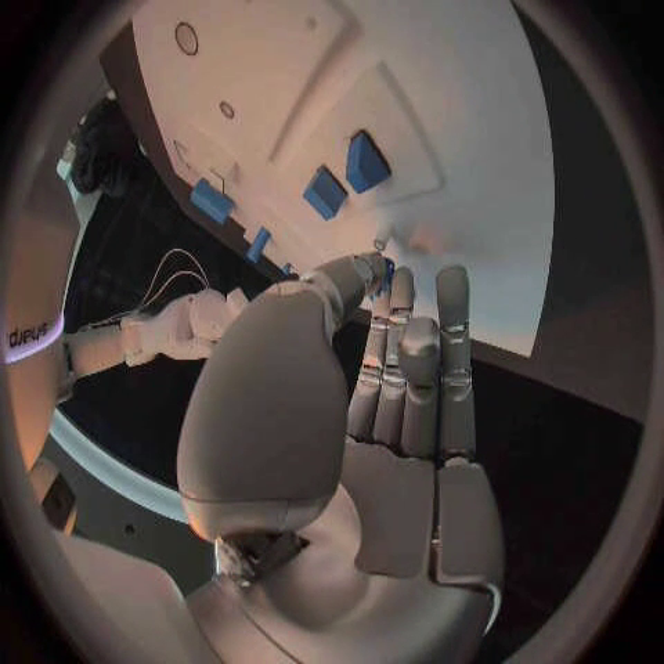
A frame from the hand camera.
Q1. camera to the point at column 228, row 155 distance pls
A1. 12.9cm

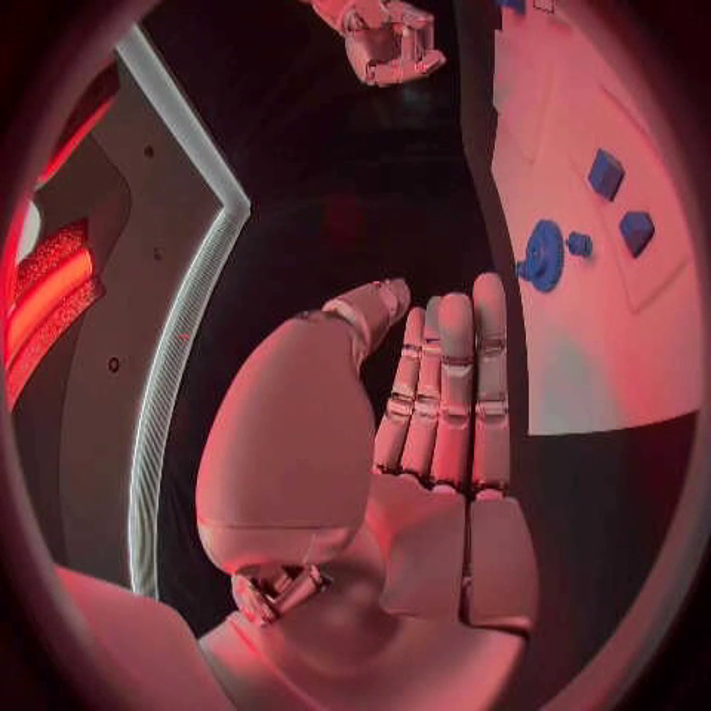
Q2. camera to the point at column 406, row 252 distance pls
A2. 68.5cm

